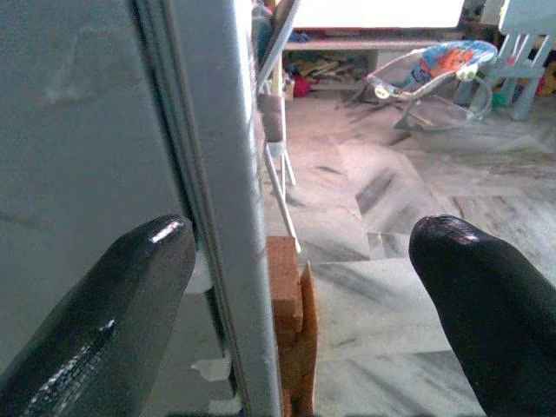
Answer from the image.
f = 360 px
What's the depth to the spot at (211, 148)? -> 16.6 cm
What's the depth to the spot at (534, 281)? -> 6.4 cm
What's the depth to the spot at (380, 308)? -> 97.8 cm
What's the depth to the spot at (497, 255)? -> 7.1 cm
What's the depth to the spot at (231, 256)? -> 21.7 cm
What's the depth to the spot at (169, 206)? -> 18.8 cm
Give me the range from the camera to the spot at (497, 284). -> 6.8 cm
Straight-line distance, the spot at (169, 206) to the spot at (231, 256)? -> 5.1 cm
